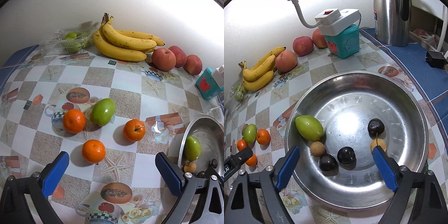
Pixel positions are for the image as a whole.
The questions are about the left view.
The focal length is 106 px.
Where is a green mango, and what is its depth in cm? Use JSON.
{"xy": [103, 112], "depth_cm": 16.6}
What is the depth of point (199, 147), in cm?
14.8
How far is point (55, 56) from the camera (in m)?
0.27
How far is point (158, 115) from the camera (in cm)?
20.4
